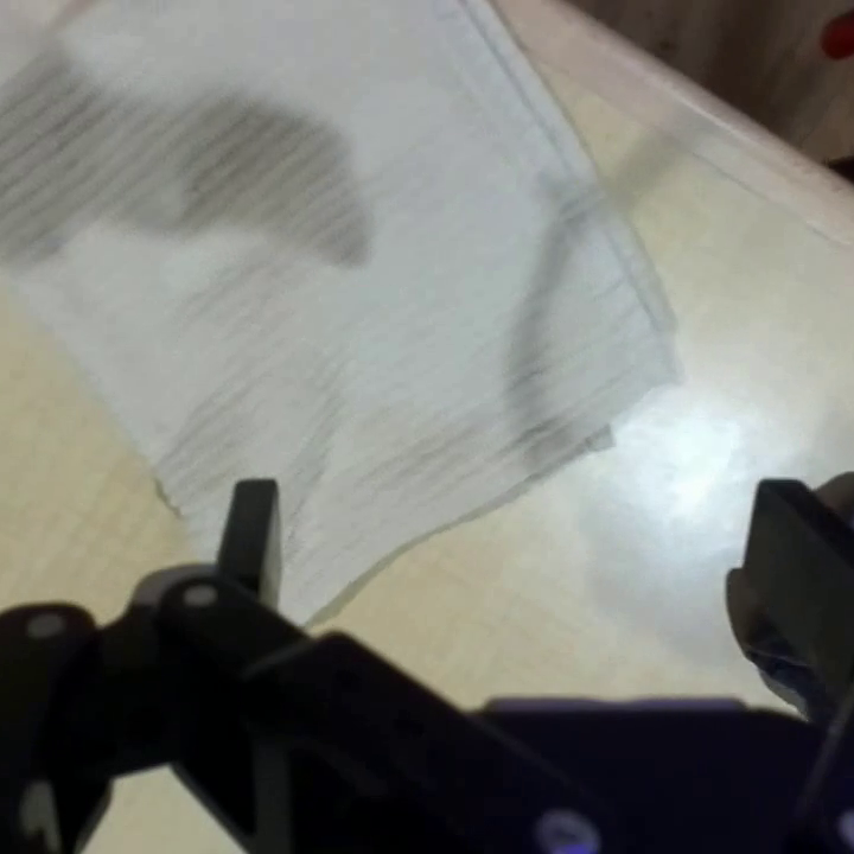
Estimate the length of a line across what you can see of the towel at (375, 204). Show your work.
Physical size ≈ 19.2 cm
Endpoints: (107, 401), (542, 83)
Size in pixels = √((542 − 107)² + (401 − 83)²) = 539 px
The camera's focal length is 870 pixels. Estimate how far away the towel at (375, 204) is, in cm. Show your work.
Depth = focal length × physical size / size in pixels = 870 × 19.2 / 539 = 31.0 cm
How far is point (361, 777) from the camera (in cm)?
8.1
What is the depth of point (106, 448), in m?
0.332
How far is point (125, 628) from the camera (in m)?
0.118
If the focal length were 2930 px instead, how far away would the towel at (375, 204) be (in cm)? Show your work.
Depth = focal length × physical size / size in pixels = 2930 × 19.2 / 539 = 104.4 cm
